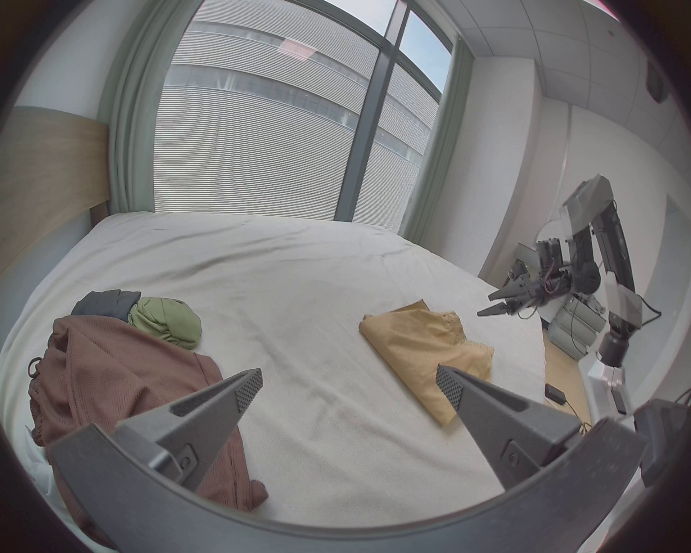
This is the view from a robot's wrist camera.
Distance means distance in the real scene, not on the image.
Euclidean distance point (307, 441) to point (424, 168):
82 inches
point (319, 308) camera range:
16 inches
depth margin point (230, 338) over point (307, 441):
4 inches
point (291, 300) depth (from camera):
16 inches
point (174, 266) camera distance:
14 inches
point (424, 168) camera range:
63 inches
